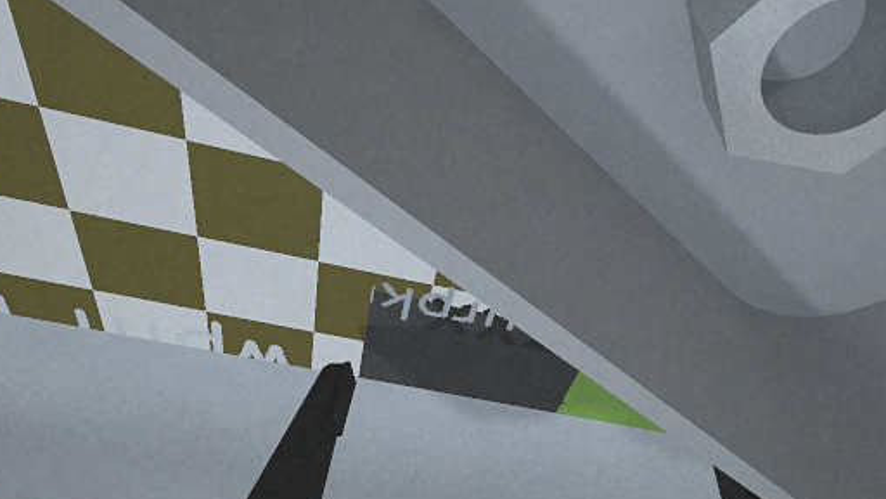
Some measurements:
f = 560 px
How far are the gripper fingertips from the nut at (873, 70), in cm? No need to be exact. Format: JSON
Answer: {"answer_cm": 10}
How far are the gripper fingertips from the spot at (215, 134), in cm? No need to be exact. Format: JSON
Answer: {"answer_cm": 9}
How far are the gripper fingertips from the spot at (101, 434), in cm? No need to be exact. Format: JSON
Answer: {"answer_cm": 15}
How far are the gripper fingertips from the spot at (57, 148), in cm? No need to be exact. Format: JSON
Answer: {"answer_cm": 11}
